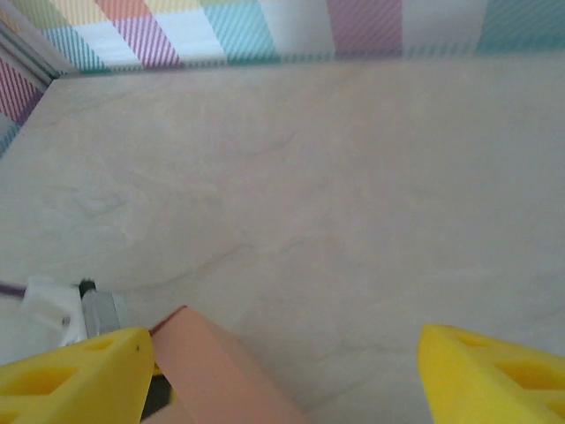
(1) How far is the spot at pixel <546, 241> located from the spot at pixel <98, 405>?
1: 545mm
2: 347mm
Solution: 2
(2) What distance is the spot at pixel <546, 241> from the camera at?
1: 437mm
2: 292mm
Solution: 2
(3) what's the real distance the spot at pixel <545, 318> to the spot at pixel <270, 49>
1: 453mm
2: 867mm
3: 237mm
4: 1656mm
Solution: 1
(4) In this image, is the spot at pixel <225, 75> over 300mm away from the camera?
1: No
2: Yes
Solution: 2
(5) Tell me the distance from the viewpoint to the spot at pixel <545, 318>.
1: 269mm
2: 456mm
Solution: 1
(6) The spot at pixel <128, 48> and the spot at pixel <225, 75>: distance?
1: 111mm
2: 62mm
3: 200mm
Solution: 3
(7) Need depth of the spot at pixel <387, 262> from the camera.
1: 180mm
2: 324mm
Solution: 2
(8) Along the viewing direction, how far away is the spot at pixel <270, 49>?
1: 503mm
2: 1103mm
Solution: 1
